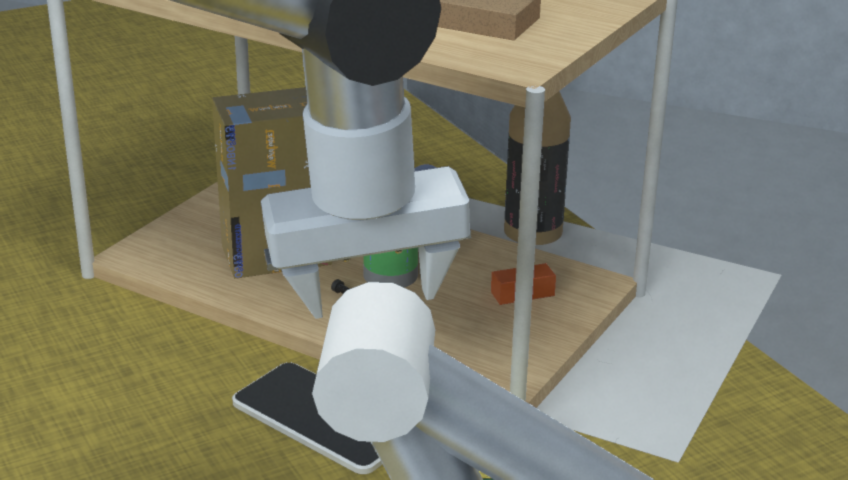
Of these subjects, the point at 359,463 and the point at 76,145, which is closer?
the point at 359,463

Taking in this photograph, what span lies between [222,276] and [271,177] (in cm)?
11.5

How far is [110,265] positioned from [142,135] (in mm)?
332

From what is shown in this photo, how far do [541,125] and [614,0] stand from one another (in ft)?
0.69

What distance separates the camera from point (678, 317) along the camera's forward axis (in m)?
1.28

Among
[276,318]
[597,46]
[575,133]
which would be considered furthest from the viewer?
[575,133]

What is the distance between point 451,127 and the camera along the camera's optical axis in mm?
1648

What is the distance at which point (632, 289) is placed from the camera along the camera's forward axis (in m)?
1.30

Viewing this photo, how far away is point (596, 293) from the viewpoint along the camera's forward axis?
4.227ft

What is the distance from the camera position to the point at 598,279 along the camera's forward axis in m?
1.31

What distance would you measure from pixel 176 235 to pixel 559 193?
0.39 m

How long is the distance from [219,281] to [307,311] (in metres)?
0.10

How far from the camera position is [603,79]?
3798 mm

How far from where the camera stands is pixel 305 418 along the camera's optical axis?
3.695 feet

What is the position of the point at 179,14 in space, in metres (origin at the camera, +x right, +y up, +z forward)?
(-0.202, 0.186, 1.128)

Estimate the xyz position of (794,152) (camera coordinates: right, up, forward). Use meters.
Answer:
(0.952, 0.225, 3.509)

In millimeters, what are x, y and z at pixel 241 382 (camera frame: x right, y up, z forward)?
(-158, -123, 1183)

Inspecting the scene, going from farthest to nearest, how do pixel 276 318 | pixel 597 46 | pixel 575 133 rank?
pixel 575 133 → pixel 276 318 → pixel 597 46

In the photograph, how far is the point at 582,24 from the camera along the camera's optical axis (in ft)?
3.59

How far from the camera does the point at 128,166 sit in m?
1.54

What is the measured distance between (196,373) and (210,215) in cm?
26.1

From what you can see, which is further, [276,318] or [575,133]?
[575,133]

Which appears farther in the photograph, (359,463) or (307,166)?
(307,166)
